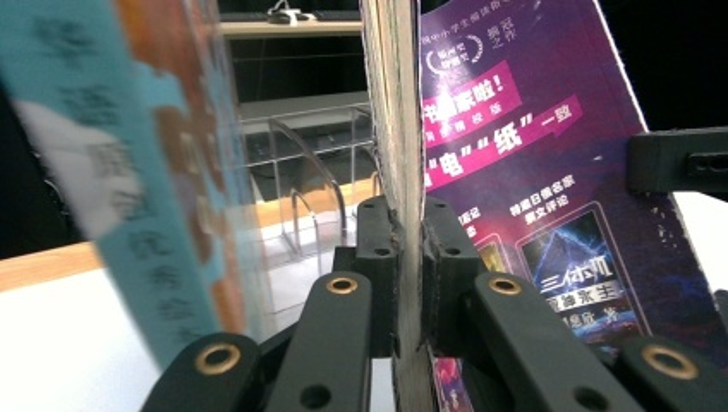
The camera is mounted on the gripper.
At what distance from the camera does the page block located at (404, 129) appear, in metres? Reply in plain English.
From the viewpoint of this photo, the page block located at (404, 129) is 0.090 meters away.
Guess how far the spot at (304, 342) is from the lens. Answer in metres. Reply in plain English.
Measured from the camera, the spot at (304, 342) is 0.061 meters away.
Where along the depth axis is the spot at (399, 62), counting from the camera, in metres? Reply in plain English.
The distance from the camera to the spot at (399, 62) is 0.087 meters.
Nearer to camera: the spot at (371, 266), or the spot at (95, 285)? Reply in plain English.
Looking at the spot at (371, 266) and the spot at (95, 285), the camera sits closer to the spot at (371, 266).
What's the camera depth reading for the spot at (412, 110), in metres? Reply in plain English.
The camera sees the spot at (412, 110) at a depth of 0.089 meters.
So how far away from us is the spot at (363, 275) in this picture, in metres? Reply in plain English.
From where the picture was taken, the spot at (363, 275) is about 0.084 meters away.
From the camera, how far is the spot at (399, 175), in metres? Reply in plain English.
From the viewpoint of this photo, the spot at (399, 175) is 0.094 meters away.
